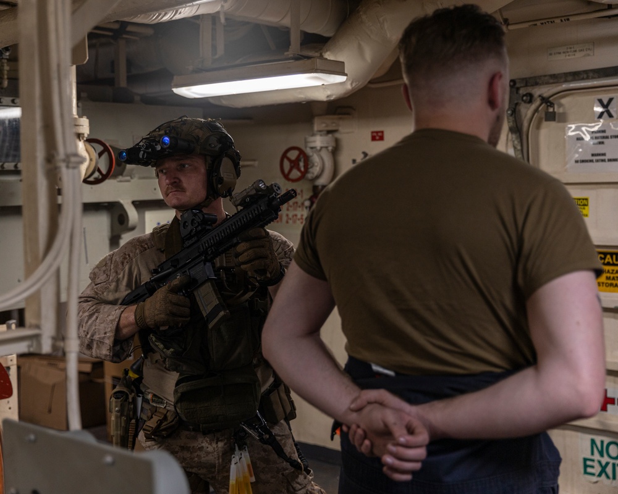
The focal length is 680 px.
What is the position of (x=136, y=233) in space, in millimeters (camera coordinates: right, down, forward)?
(-1187, -96, 4648)

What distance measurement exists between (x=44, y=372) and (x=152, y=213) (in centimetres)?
152

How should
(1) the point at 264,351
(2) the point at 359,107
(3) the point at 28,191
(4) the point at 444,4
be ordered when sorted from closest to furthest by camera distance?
(3) the point at 28,191, (1) the point at 264,351, (4) the point at 444,4, (2) the point at 359,107

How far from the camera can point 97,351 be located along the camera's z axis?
246 cm

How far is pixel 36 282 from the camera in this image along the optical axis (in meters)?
1.04

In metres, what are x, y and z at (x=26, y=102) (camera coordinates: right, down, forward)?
(-0.46, -0.24, 1.11)

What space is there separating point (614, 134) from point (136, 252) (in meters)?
2.43

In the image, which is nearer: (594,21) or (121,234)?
(594,21)

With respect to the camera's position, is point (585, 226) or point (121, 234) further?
point (121, 234)

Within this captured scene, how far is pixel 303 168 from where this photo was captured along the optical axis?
14.9ft

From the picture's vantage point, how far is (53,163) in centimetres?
109

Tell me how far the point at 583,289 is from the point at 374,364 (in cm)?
45

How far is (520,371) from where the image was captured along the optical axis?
1255 mm

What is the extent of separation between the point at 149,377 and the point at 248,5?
1734 mm

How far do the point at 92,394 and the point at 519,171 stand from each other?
15.5ft

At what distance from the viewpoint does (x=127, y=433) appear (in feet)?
8.33

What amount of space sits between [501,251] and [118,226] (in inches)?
141

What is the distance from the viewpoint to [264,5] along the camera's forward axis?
10.6 feet

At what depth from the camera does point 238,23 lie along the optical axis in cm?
435

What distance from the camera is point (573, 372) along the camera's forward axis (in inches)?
45.7

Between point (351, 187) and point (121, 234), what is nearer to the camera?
point (351, 187)

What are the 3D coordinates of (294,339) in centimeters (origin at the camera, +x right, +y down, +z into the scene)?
(-3, 21, 153)

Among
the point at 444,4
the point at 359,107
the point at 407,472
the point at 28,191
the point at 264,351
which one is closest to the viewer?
the point at 28,191
